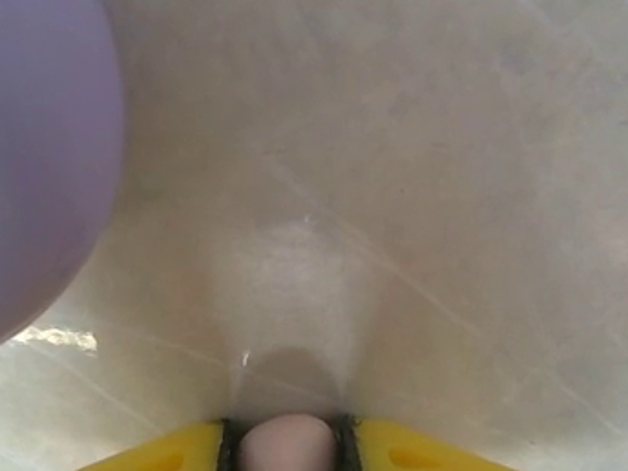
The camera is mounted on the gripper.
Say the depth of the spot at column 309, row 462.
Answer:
85 millimeters, roughly.
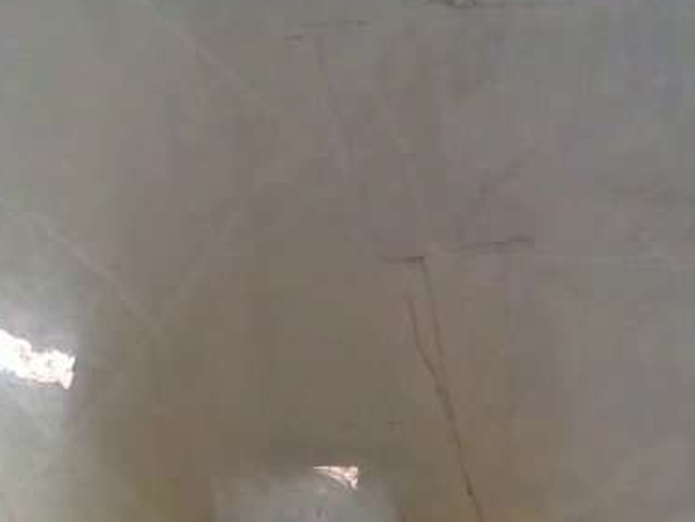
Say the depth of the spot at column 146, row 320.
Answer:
75 millimeters, roughly.
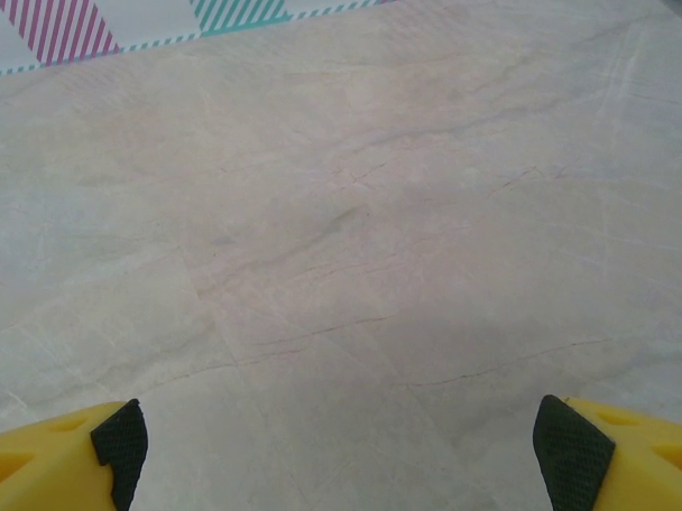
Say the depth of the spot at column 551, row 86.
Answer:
287 millimeters, roughly.
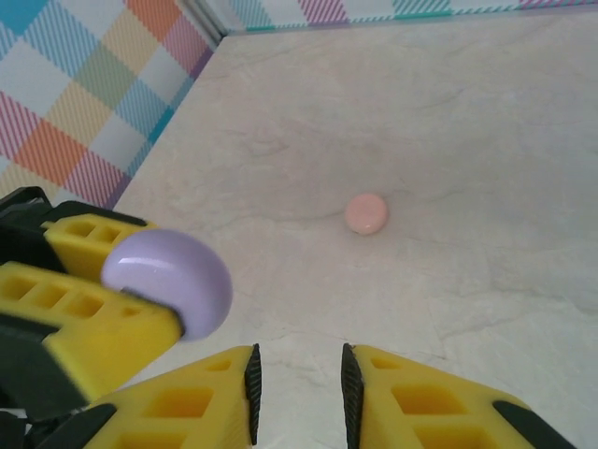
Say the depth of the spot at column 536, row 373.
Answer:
297 millimeters, roughly.
